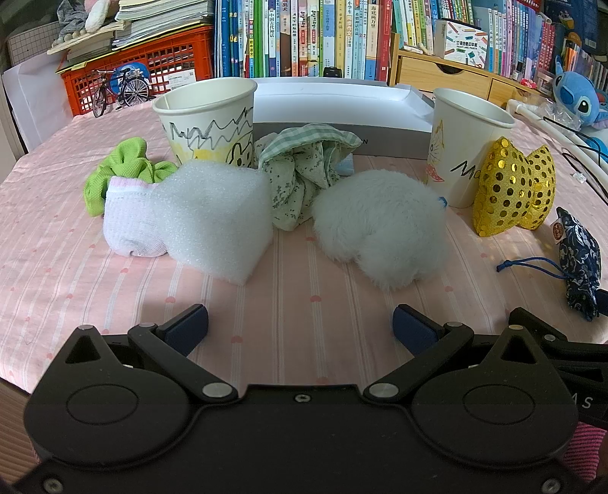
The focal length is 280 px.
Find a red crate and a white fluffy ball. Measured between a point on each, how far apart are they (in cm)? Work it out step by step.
Red crate: at (184, 47), depth ≈ 42.5 cm
White fluffy ball: at (380, 228), depth ≈ 15.7 cm
Offset across the image ≈ 45.7 cm
Depth offset = 42.5 - 15.7 = 26.8 cm
Straight-line distance = √(offset across the image² + depth offset²) = √(45.7² + 26.8²) = 53.0 cm
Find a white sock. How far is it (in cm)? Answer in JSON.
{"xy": [131, 220], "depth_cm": 16.1}
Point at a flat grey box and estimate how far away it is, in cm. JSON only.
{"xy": [334, 110], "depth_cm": 37.7}
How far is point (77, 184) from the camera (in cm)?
25.7
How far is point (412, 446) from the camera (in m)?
0.040
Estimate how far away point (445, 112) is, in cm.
18.4
